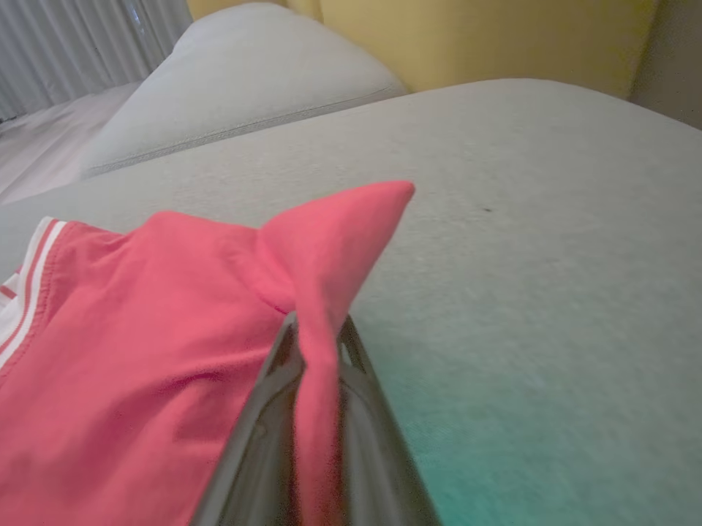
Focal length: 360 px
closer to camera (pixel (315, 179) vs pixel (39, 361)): pixel (39, 361)
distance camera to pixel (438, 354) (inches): 6
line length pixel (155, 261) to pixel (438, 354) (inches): 5
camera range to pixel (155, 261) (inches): 6
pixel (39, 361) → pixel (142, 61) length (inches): 148
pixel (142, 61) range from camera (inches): 118
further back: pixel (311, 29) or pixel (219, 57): pixel (311, 29)
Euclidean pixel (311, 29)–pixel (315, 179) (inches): 34
